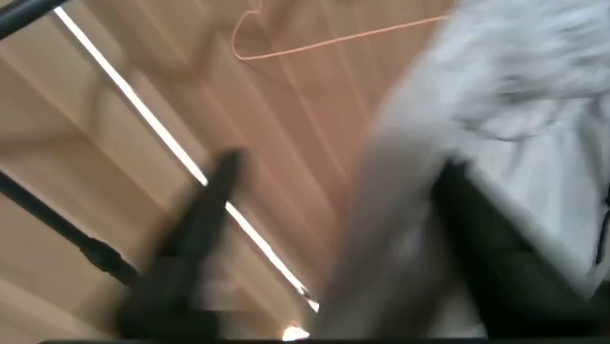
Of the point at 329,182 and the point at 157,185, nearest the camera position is the point at 157,185.
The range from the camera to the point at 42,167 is 56.0 centimeters.
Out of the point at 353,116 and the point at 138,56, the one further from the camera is the point at 353,116.
